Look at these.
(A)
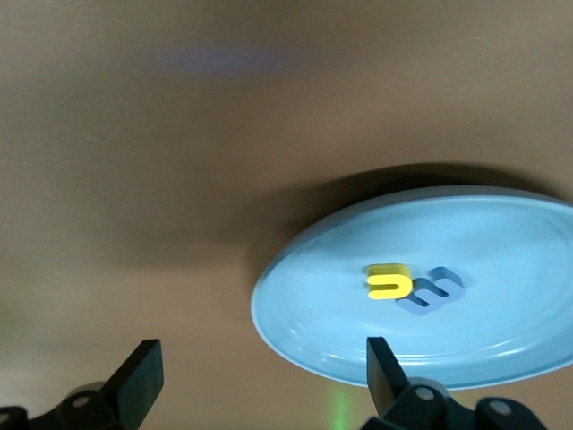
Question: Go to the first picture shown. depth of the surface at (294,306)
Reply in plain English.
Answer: The depth is 8.7 inches.

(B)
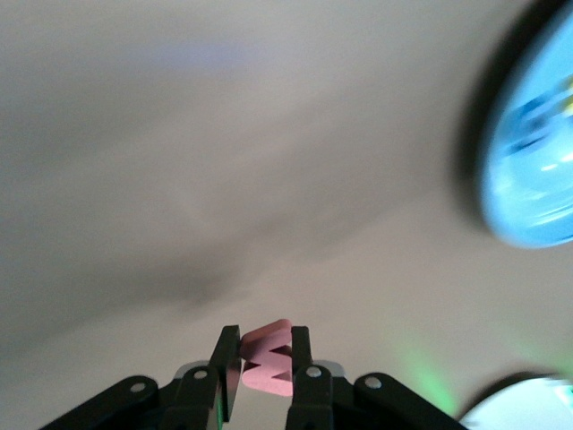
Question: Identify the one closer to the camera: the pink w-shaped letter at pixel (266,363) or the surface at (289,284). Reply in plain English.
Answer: The pink w-shaped letter at pixel (266,363) is closest.

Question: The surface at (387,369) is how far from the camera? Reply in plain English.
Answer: The depth is 13.7 inches.

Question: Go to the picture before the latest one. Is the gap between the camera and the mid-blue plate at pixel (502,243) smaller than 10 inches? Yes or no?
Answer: Yes.

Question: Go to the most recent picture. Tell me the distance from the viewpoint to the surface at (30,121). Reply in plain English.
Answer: About 5.6 inches.

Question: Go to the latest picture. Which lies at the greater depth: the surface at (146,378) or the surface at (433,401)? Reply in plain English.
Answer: The surface at (433,401), by depth.

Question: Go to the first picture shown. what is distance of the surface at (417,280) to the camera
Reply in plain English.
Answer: Roughly 7.7 inches.

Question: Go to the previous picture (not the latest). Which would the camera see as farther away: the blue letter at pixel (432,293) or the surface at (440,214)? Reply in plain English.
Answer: Farther: the blue letter at pixel (432,293)

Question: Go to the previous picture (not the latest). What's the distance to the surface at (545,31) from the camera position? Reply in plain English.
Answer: 4.3 inches from the camera.

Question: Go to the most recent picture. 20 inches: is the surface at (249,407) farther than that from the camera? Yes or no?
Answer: No.

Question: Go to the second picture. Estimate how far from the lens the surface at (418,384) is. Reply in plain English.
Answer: 15.4 inches.

